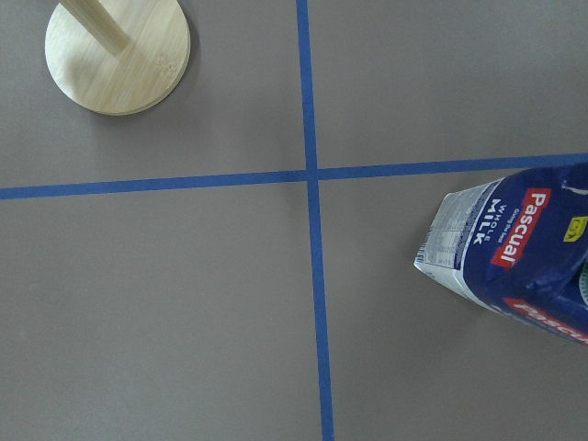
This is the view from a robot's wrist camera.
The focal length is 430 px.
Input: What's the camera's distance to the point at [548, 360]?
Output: 36.3 centimeters
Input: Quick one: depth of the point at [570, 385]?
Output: 36.1 centimeters
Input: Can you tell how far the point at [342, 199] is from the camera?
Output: 37.2 centimeters
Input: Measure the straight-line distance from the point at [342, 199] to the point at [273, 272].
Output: 8.7 centimeters
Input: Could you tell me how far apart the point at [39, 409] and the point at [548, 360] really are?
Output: 44.0 centimeters
